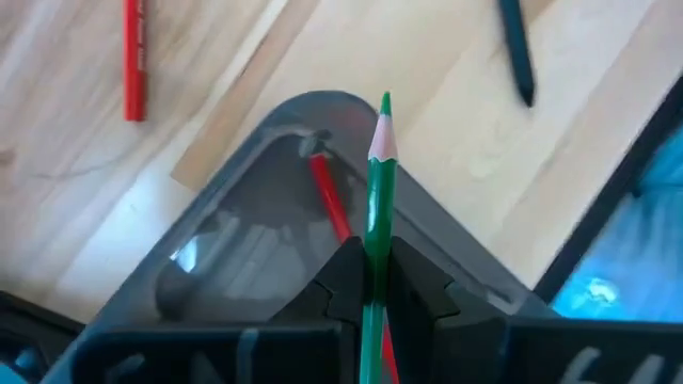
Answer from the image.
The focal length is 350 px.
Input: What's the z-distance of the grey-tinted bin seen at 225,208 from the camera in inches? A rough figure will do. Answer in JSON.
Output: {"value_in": 7}
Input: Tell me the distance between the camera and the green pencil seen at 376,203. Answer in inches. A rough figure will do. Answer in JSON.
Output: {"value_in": 4}
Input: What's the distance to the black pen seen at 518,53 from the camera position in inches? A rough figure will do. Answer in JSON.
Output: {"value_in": 8}
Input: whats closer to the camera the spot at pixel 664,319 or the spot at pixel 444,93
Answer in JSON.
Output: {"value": "spot at pixel 444,93"}
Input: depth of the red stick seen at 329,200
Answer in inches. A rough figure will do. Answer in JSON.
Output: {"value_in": 7}
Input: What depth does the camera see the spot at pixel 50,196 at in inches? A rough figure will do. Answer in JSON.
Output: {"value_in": 6}
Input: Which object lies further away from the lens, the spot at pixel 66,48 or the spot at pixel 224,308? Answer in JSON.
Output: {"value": "spot at pixel 224,308"}
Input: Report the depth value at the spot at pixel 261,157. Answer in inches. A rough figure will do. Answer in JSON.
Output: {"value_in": 7}
